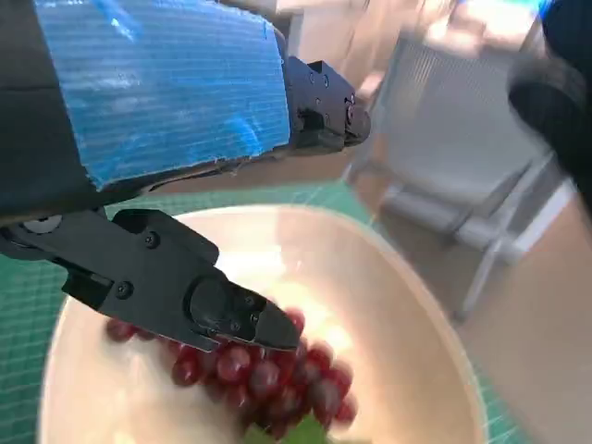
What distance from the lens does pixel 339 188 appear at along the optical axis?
19.43 inches

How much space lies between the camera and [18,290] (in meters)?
0.28

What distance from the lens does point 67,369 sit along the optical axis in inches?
7.21

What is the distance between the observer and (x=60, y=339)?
18.4 cm

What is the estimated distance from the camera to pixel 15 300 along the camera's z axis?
272 millimetres

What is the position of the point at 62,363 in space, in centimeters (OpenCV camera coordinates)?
(-11.7, 7.0, 18.1)

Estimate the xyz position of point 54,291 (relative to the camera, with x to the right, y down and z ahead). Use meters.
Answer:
(-0.190, 0.053, 0.284)

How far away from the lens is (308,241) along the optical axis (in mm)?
324

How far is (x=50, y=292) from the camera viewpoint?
0.926 ft

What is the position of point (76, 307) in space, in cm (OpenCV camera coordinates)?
(-12.1, 4.6, 19.9)

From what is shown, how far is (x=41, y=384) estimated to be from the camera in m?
0.23

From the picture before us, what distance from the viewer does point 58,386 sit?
174 millimetres
